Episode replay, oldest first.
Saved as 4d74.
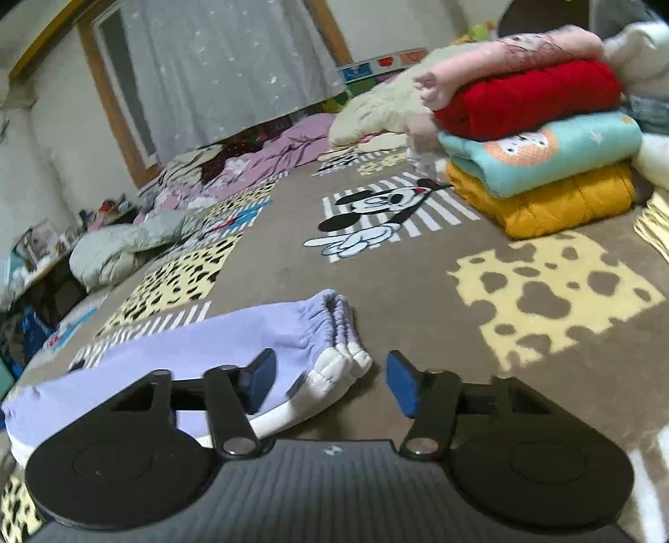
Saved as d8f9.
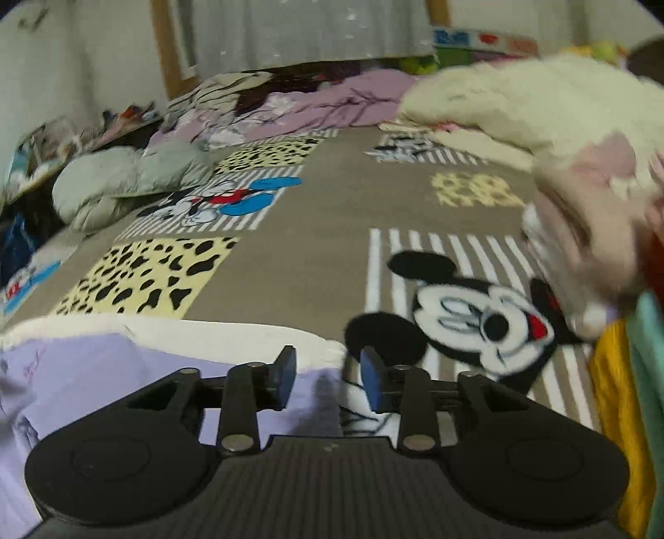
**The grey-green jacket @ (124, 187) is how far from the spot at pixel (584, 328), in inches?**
Close to 33.6 inches.

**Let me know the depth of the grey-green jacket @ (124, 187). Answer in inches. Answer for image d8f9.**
Estimated at 23.8 inches.

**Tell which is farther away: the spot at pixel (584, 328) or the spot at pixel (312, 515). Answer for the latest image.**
The spot at pixel (584, 328) lies farther out.

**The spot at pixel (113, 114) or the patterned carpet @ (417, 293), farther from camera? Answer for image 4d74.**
The spot at pixel (113, 114) is more distant.

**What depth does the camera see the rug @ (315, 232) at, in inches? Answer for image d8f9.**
It's 15.4 inches away.

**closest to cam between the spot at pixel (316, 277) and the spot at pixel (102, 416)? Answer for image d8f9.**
Closer: the spot at pixel (102, 416)

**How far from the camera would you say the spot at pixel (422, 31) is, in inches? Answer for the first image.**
Somewhere near 51.3 inches.

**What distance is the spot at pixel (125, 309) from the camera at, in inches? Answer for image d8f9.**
I'd say 12.4 inches.

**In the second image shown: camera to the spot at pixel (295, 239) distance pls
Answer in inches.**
Its depth is about 15.2 inches.

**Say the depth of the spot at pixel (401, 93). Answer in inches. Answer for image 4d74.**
Maybe 30.9 inches.

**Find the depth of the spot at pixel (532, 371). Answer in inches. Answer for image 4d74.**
Its depth is about 5.6 inches.

